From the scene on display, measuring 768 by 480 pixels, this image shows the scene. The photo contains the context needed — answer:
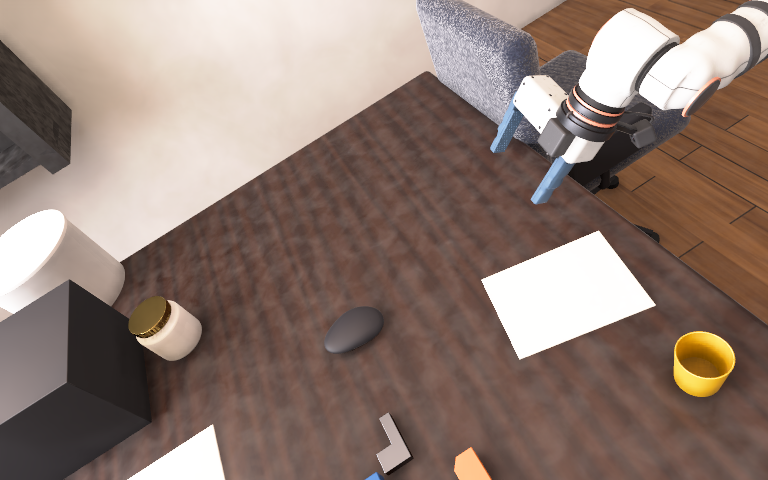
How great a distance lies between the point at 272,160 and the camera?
2594mm

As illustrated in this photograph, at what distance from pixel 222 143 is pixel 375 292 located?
1693mm

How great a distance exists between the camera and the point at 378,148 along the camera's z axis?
1319mm

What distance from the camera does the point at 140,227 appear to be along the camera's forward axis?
98.52 inches

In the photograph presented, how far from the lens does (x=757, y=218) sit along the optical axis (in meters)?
1.635

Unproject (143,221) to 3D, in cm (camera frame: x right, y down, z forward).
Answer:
(-121.6, -9.4, 249.0)

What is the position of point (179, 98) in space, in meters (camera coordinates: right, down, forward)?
(-0.915, -0.633, 2.204)

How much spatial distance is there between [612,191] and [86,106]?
7.105ft

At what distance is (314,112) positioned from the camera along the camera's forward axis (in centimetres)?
253.0

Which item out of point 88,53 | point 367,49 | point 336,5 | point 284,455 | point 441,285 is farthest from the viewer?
point 367,49

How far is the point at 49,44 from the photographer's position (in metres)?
1.881

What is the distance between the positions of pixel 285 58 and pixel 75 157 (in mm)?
1028

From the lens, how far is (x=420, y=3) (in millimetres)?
1233

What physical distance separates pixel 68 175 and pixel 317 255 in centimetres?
166.3

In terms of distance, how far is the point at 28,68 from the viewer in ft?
6.123

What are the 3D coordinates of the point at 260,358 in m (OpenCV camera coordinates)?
(-0.259, 0.248, 1.031)

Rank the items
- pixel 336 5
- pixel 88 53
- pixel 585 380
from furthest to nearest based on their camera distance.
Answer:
pixel 336 5
pixel 88 53
pixel 585 380

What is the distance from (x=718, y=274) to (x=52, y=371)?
180.4 centimetres

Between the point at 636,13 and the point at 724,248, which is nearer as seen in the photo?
the point at 636,13

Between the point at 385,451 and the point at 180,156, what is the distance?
198.9 centimetres

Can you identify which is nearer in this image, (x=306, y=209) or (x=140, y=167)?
(x=306, y=209)

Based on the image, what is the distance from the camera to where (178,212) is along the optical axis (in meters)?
2.543

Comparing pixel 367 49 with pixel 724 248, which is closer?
pixel 724 248
